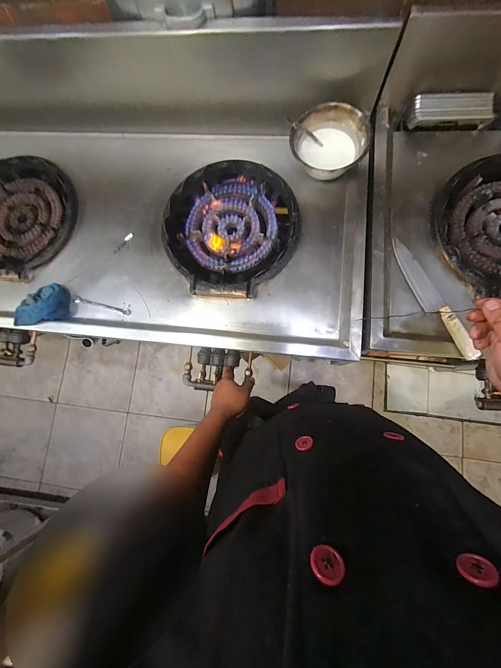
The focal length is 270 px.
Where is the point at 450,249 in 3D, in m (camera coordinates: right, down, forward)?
(0.447, -0.190, 0.600)

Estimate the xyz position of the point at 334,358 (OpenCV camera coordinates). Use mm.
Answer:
(183, 53, 585)

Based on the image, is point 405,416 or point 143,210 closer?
point 143,210

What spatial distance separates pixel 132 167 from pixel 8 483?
5.537 feet

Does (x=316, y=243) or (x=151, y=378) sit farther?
(x=151, y=378)

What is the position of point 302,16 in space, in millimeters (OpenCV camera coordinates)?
(104, -633, 534)

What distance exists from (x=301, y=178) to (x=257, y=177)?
114mm

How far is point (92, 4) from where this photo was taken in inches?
21.96

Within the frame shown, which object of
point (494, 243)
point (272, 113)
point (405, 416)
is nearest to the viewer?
point (494, 243)

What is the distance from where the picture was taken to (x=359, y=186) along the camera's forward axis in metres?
0.65

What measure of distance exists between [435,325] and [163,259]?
0.66 meters

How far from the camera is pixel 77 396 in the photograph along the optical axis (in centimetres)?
146.6

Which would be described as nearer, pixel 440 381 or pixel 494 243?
pixel 494 243

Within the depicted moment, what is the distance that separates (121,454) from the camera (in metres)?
1.36

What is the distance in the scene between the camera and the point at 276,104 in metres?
0.68

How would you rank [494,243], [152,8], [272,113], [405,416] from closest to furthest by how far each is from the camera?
[152,8] → [494,243] → [272,113] → [405,416]

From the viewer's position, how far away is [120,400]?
1.43 metres

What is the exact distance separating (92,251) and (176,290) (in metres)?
0.26

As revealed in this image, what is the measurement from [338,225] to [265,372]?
884mm

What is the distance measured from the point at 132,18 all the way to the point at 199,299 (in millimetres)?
587

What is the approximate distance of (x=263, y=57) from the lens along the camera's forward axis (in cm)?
58.9

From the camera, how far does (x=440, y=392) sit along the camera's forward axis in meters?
1.33

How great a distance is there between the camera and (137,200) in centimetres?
70.4
